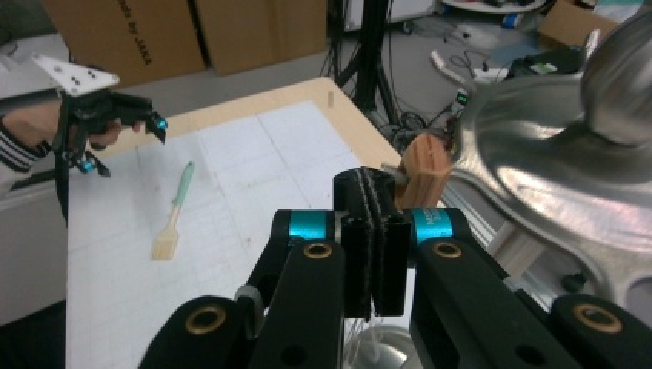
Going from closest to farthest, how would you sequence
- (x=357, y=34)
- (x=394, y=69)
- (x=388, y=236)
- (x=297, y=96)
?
1. (x=388, y=236)
2. (x=297, y=96)
3. (x=394, y=69)
4. (x=357, y=34)

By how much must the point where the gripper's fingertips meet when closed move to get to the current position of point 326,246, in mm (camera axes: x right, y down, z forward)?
(-9, 7, -42)

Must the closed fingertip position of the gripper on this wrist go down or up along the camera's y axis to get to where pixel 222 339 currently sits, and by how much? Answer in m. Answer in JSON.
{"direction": "down", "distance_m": 0.017}

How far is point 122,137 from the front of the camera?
2.256 feet

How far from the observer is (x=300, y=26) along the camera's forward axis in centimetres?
203.1

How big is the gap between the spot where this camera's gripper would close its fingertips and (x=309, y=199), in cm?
47.4

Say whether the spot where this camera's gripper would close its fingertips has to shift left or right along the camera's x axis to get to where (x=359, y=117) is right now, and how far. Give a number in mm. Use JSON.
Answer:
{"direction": "right", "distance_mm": 65}

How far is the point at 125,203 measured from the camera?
57.4cm

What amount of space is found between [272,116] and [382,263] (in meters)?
0.687

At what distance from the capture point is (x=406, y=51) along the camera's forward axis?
2198 millimetres

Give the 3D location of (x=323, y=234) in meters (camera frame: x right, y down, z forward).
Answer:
(-0.001, 0.013, 0.084)

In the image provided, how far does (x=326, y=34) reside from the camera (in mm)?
2271

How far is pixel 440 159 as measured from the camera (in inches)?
3.73

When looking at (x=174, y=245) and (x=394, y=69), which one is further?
(x=394, y=69)

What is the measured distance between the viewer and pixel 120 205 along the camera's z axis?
573 mm

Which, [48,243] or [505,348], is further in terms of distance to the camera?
[48,243]

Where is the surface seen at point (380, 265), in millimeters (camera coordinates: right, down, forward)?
(13, 20, 80)

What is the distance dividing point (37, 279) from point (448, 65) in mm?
2265

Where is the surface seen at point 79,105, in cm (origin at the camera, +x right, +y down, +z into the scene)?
(-34.0, -10.8, 45.7)

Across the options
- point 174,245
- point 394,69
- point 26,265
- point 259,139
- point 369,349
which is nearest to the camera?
point 369,349

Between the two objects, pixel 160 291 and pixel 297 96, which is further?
pixel 297 96

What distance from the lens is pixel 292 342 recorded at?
4.8cm

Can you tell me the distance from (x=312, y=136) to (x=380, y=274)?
24.60 inches

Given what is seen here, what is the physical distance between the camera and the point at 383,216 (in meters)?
0.082

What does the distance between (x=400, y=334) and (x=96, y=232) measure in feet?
1.619

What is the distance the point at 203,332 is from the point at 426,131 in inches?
67.41

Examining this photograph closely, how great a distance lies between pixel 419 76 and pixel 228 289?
1.866m
